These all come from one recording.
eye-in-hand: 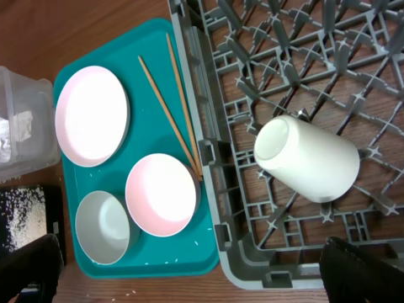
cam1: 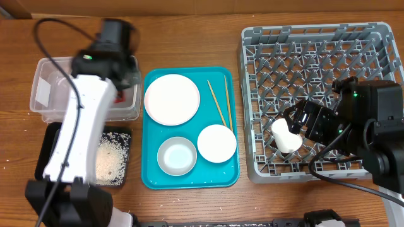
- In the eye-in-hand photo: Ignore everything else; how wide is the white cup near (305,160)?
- The white cup near (305,160): about 0.066 metres.
